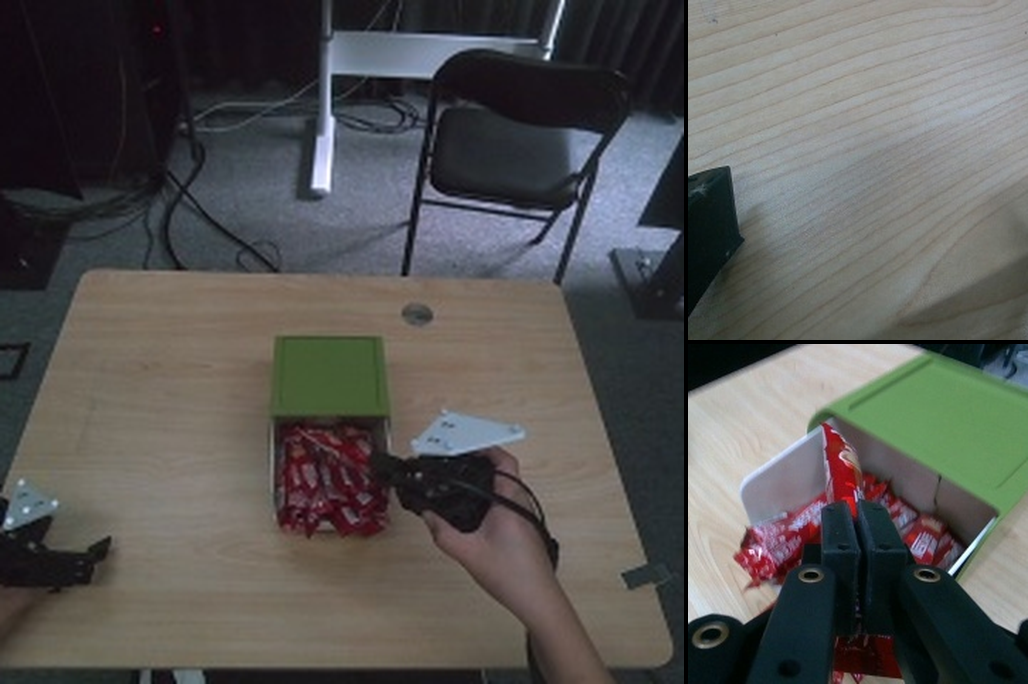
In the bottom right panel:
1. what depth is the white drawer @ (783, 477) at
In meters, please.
Estimated at 0.223 m.
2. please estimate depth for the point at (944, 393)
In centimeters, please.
Roughly 24.6 cm.
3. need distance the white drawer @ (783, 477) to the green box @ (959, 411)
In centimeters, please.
Close to 13.5 cm.
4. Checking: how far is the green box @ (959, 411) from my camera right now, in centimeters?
Its depth is about 23.0 cm.
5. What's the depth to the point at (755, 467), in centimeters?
36.4 cm.
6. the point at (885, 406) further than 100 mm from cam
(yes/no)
yes
